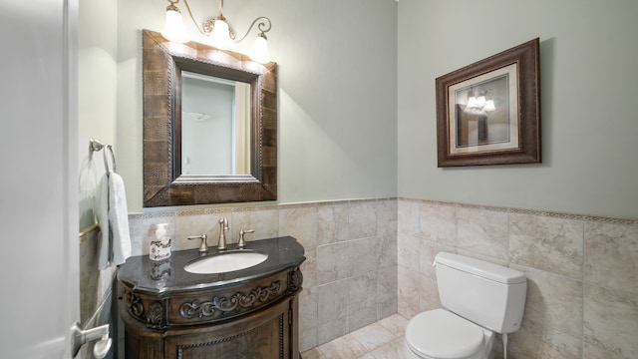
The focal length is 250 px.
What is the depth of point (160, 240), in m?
1.211
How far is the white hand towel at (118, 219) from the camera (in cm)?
93.6
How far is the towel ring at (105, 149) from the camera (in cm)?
94.2
